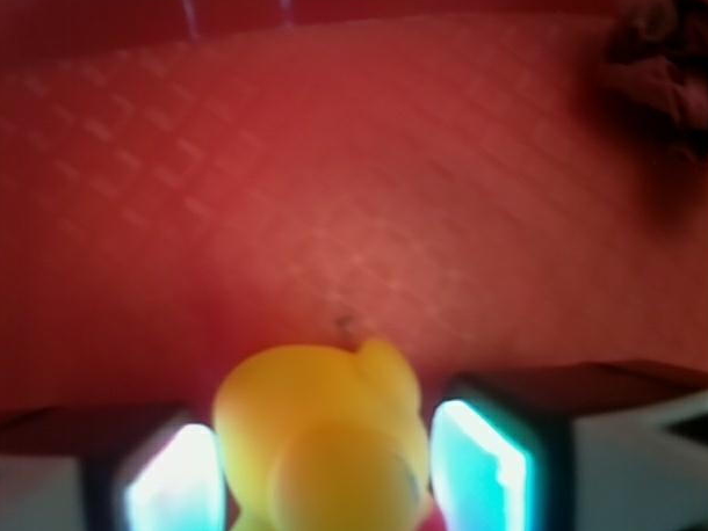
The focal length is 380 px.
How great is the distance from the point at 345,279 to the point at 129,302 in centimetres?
4.2

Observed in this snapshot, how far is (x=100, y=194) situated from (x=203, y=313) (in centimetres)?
3.1

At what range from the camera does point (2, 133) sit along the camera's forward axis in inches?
2.64

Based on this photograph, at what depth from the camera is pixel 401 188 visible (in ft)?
0.26

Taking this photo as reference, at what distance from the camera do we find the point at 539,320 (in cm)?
8.1

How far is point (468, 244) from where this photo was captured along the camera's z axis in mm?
80

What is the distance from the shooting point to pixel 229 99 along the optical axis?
74mm

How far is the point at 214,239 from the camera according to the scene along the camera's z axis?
2.87 inches

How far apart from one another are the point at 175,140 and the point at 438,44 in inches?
2.27

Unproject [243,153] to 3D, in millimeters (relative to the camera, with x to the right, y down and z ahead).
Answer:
(-22, -22, 74)

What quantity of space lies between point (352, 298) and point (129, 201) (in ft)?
0.16

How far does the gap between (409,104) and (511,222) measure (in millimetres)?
32

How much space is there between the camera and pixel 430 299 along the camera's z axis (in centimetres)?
7.8

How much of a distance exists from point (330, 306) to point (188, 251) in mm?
30

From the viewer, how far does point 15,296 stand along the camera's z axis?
6.7cm

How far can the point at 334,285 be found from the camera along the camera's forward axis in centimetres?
7.6

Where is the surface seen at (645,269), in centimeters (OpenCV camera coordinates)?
(6.5, 0.1, 8.4)

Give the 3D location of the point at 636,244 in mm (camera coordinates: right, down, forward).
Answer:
(62, -5, 84)
